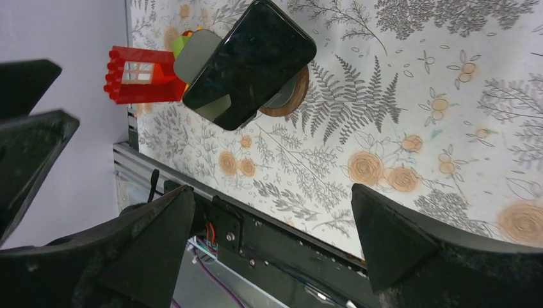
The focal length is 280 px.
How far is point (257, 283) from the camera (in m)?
0.456
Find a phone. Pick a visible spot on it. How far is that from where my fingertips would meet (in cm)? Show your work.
Where the fingertips would meet: at (272, 191), depth: about 14.9 cm
Phone: at (266, 49), depth: about 24.6 cm
Forward = object depth - fingertip depth = 24.6 - 14.9 = 9.7 cm
Right of the fingertips: about -0.6 cm
Down from the fingertips: about -11.4 cm
Total distance = sqrt(forward^2 + right^2 + down^2) = sqrt(9.7^2 + (-0.6)^2 + (-11.4)^2) = 15.0 cm
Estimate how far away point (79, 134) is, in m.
0.586
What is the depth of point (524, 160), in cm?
23.1
